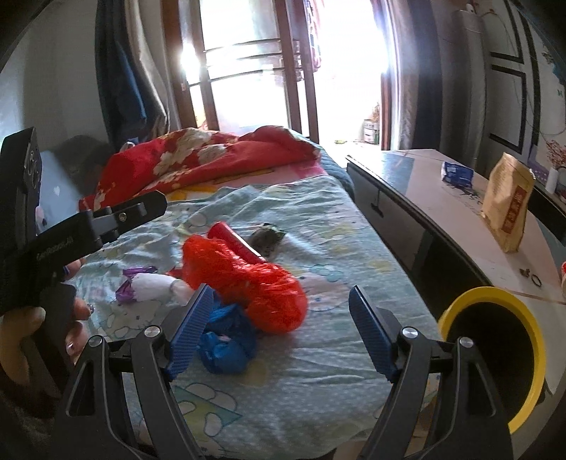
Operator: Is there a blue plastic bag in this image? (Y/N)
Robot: Y
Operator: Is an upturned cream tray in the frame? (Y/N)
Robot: N
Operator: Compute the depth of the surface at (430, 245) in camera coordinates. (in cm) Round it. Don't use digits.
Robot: fifty-six centimetres
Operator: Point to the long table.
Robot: (442, 230)
